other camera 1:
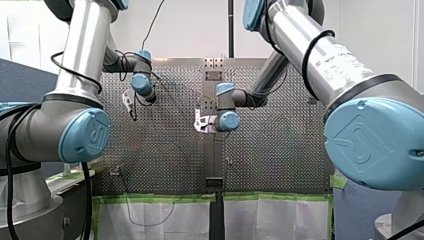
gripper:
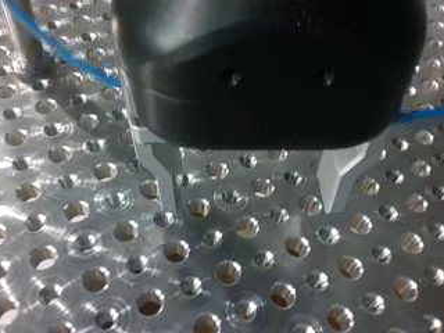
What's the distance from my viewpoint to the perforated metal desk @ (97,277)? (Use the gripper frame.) Approx. 14.2 cm.
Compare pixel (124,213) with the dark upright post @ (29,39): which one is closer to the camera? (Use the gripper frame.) Pixel (124,213).
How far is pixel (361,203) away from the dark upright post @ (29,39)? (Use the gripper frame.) Approx. 15.6 cm.
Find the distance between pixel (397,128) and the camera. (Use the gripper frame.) Approx. 20.0 cm.
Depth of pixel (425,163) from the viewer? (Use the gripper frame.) Approx. 18.8 cm.
